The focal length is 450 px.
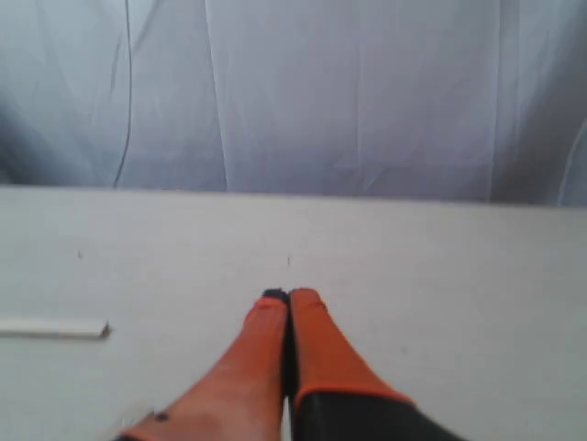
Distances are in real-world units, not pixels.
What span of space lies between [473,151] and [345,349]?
2.403 ft

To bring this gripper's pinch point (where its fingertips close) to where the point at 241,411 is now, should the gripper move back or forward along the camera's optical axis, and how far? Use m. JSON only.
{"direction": "back", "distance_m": 0.055}

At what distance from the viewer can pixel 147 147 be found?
33.58 inches

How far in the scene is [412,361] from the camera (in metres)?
0.40

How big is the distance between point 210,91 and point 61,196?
0.30 meters

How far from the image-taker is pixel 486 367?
39.2cm

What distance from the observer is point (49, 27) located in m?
0.77

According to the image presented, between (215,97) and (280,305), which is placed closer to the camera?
(280,305)

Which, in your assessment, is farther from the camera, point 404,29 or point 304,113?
point 304,113

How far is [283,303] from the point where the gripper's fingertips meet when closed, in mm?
16

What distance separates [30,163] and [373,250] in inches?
29.10

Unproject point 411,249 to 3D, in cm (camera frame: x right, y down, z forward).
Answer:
(14.9, 6.0, 56.7)

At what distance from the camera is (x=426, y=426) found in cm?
6.3

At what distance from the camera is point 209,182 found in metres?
0.86

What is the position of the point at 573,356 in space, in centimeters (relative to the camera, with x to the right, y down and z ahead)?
(24.7, 13.6, 40.1)

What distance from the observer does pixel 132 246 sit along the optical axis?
0.59m

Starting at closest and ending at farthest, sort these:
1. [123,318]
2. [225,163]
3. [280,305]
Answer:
1. [280,305]
2. [123,318]
3. [225,163]

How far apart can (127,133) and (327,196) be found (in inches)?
15.40

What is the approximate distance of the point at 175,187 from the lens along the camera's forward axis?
2.893 feet

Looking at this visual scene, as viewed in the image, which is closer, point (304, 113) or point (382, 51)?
point (382, 51)

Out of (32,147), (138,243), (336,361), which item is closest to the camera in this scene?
(336,361)

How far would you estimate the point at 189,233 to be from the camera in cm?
61.5

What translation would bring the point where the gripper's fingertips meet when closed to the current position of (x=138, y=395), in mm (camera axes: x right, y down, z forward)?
(-125, 126, 253)

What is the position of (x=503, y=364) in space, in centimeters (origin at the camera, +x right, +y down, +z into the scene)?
(18.2, 14.0, 39.5)

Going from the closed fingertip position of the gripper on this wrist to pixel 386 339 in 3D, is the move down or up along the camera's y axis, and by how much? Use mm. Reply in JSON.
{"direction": "down", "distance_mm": 97}

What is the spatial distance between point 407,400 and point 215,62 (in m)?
0.59

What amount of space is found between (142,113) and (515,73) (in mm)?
621
